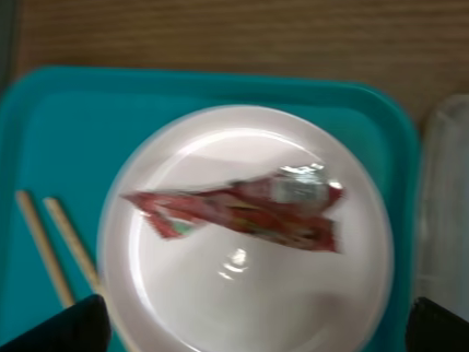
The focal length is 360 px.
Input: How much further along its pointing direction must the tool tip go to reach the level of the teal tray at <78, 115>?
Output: That'd be 19.4 cm.
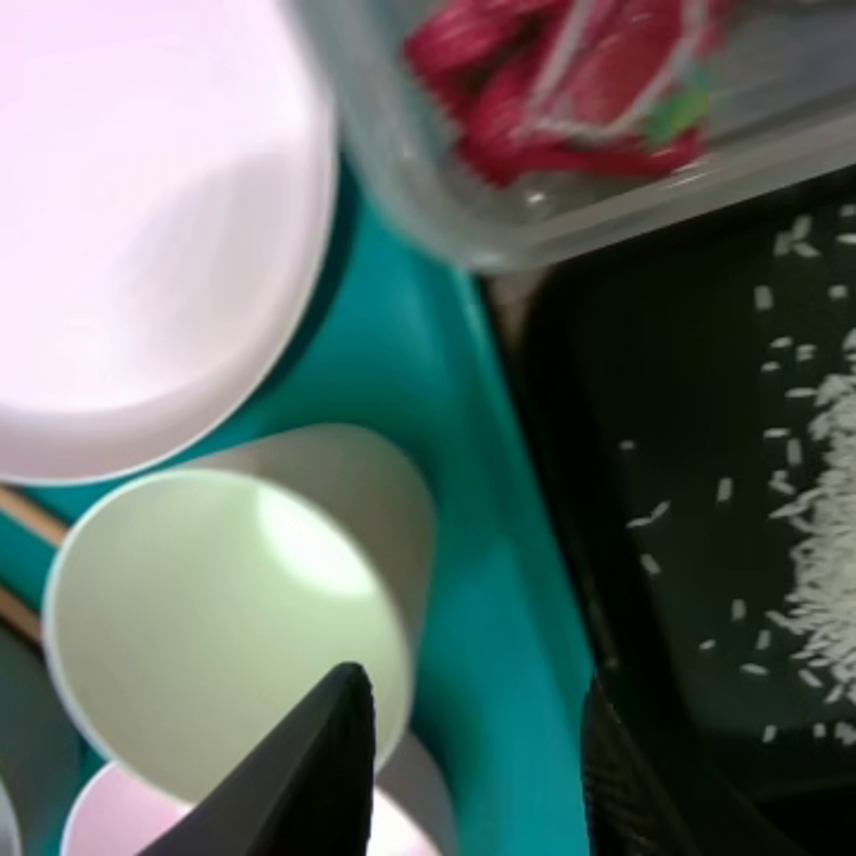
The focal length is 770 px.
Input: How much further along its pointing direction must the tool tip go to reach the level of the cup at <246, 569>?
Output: That'd be 9.8 cm.
